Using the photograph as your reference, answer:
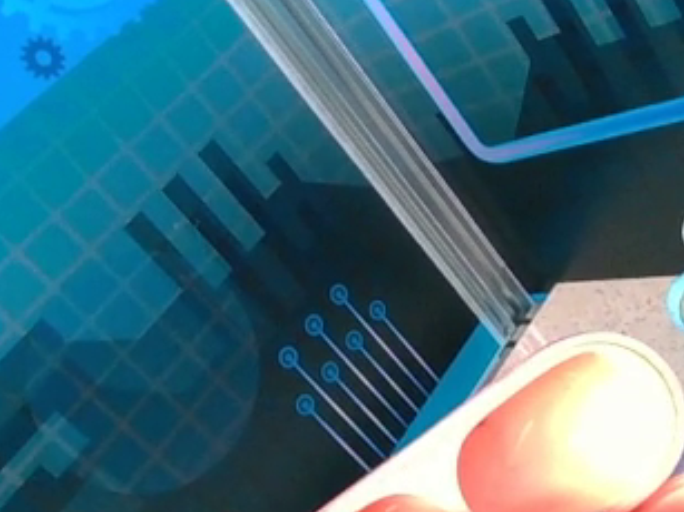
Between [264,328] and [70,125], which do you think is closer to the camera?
[70,125]

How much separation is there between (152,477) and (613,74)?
44.3 centimetres

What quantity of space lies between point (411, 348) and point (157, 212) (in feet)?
0.88

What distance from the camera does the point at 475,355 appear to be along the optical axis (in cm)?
83.7

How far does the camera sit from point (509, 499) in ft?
0.34

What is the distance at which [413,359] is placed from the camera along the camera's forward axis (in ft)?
2.64

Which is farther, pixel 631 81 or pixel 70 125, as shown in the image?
pixel 70 125

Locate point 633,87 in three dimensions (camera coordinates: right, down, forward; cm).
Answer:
(20.2, -11.6, 59.5)

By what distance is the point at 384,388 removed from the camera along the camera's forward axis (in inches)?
30.82

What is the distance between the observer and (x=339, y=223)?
77.1 cm

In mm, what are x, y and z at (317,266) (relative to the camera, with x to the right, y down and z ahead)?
(-20, 9, 753)

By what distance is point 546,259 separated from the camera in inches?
31.04

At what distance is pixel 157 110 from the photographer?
2.244 ft

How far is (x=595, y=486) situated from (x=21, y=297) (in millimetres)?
570

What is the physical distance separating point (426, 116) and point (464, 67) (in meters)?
0.08

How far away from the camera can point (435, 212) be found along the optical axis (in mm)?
803

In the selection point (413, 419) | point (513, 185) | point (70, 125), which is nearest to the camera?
point (70, 125)

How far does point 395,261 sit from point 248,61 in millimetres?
220

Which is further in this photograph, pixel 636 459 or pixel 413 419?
pixel 413 419

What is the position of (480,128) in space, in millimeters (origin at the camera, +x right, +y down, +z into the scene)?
(115, -105, 720)

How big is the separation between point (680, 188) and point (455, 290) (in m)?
0.26

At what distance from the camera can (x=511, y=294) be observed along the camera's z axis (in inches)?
32.92

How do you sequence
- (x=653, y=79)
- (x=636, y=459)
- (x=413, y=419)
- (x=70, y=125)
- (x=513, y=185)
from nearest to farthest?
(x=636, y=459) < (x=653, y=79) < (x=70, y=125) < (x=513, y=185) < (x=413, y=419)
